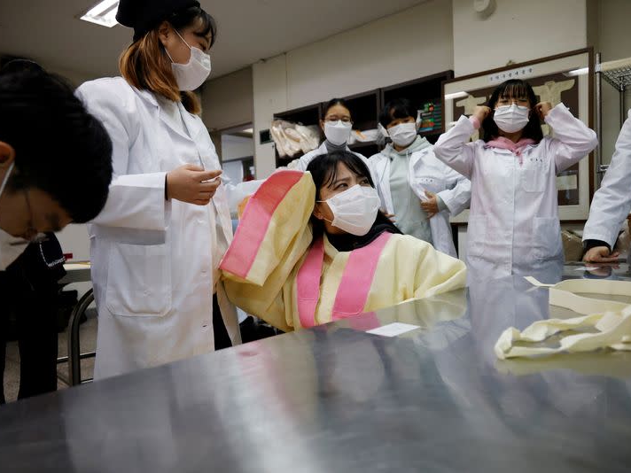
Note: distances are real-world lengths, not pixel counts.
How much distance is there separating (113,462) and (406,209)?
8.29 ft

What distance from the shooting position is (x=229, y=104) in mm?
5851

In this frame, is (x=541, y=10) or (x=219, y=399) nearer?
(x=219, y=399)

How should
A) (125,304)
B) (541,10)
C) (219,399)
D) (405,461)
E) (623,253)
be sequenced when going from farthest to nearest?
(541,10) > (623,253) > (125,304) > (219,399) > (405,461)

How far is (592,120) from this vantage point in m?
2.81

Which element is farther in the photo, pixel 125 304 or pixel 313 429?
pixel 125 304

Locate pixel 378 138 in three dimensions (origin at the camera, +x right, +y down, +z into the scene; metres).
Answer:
(0.46, -0.71, 3.40)

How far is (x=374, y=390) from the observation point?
49 centimetres

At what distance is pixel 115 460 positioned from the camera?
36 centimetres

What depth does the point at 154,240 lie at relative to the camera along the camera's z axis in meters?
1.05

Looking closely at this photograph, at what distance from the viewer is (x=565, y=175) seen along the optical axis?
2.97 meters

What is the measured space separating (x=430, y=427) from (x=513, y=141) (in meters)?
2.06

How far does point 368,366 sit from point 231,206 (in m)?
0.99

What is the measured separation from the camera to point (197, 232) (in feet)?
3.94

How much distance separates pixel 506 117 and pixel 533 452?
1.98m

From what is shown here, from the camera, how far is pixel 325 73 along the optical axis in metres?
4.74

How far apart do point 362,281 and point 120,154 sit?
67cm

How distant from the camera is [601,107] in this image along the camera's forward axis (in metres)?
2.92

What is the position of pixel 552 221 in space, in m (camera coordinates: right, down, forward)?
(1.01, -0.06, 1.96)

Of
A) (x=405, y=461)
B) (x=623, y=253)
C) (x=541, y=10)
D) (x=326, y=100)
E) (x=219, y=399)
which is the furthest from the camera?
(x=326, y=100)

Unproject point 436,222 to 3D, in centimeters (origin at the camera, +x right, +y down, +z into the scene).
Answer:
(69, -8, 264)

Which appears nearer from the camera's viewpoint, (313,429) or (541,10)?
(313,429)

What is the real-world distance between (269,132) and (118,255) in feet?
14.3
